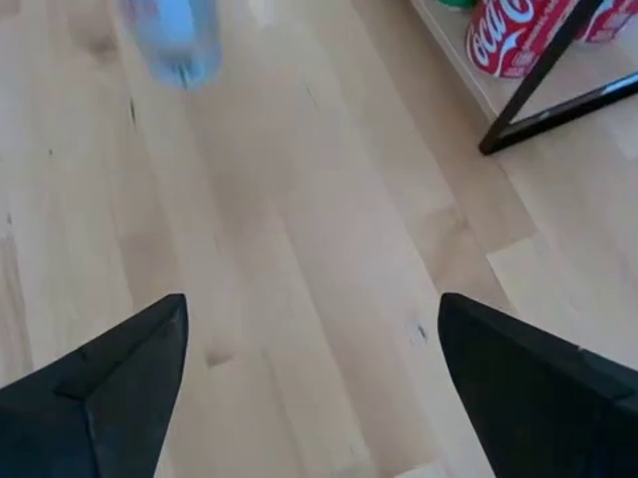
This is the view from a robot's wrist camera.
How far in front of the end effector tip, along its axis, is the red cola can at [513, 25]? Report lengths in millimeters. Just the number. 216
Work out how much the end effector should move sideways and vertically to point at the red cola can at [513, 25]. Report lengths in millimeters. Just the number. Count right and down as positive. [145, -88]
